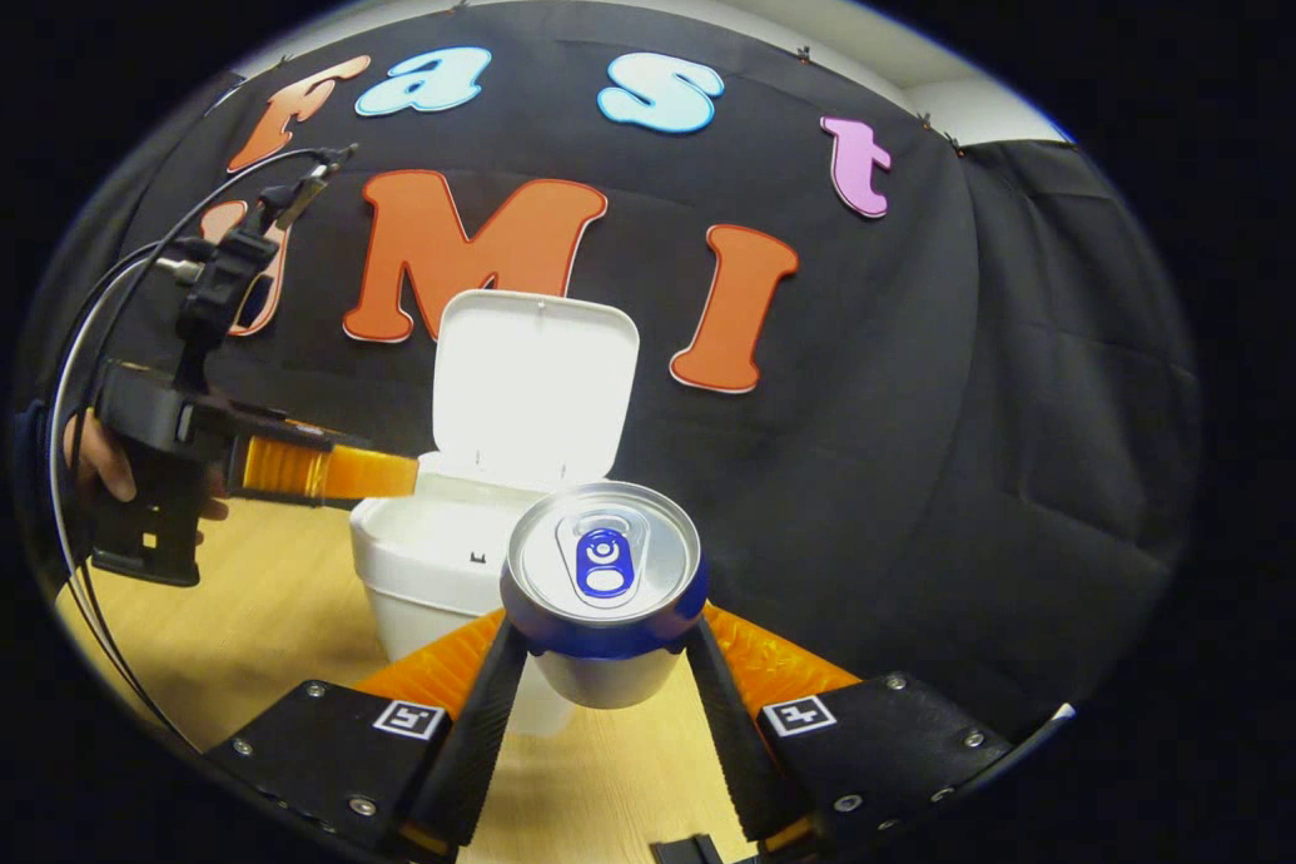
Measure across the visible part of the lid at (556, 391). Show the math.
Actual size ≈ 18.6 cm
Edge pixels: (434, 377), (628, 400)
Size in the image = √((628 − 434)² + (400 − 377)²) = 195 px
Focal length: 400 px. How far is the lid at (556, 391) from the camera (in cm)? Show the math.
Distance from the camera = focal length × actual size / size in the image = 400 × 18.6 / 195 = 38.2 cm
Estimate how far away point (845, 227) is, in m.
0.497
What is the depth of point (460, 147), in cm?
37.7
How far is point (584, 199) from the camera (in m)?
0.443
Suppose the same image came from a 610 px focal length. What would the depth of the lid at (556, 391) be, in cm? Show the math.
Distance from the camera = focal length × actual size / size in the image = 610 × 18.6 / 195 = 58.2 cm
